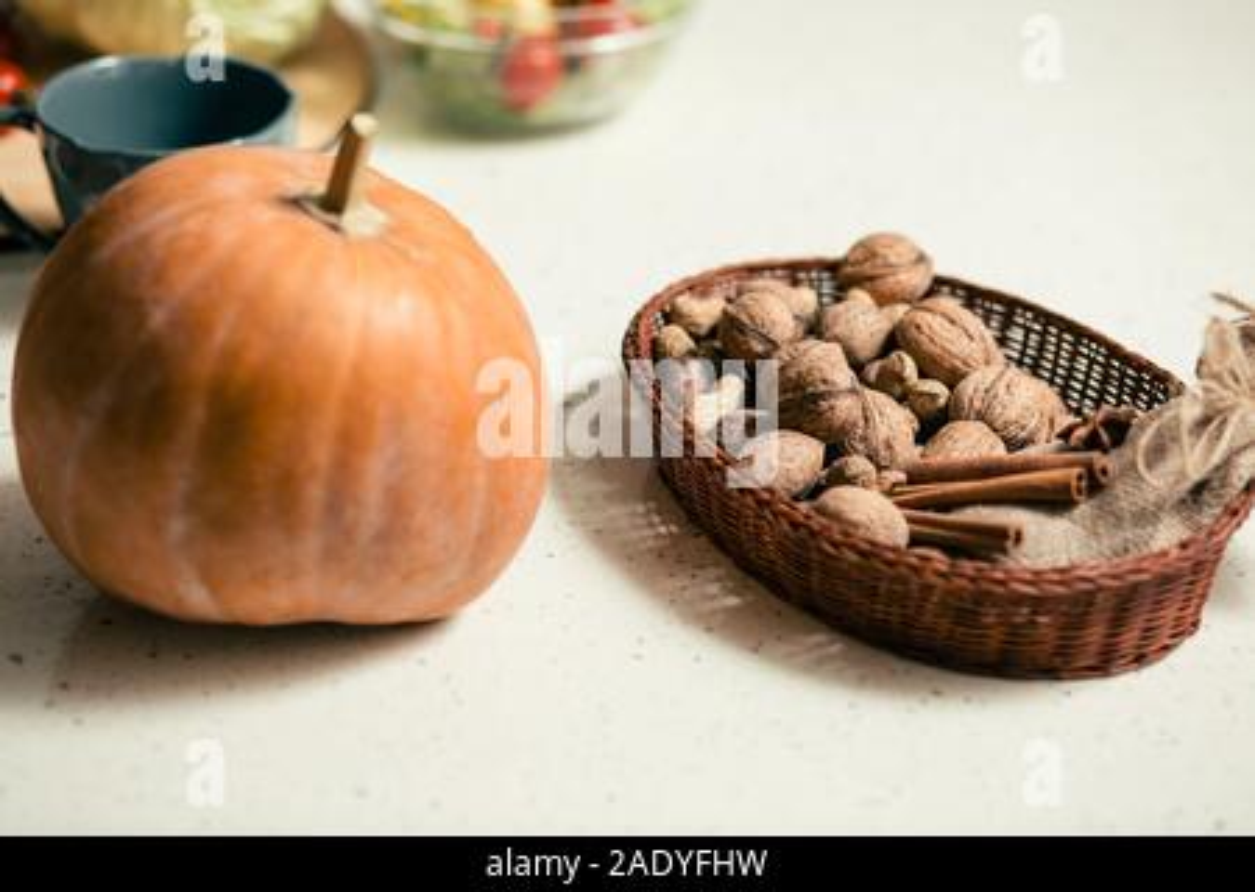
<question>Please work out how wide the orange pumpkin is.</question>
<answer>6.7 inches</answer>
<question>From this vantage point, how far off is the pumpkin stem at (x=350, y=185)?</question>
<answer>30.2 inches</answer>
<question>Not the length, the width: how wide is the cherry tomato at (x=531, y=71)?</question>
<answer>1.1 inches</answer>
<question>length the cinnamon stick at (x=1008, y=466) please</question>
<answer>2.8 inches</answer>
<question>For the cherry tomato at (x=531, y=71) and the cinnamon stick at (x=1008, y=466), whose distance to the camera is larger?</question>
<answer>The cherry tomato</answer>
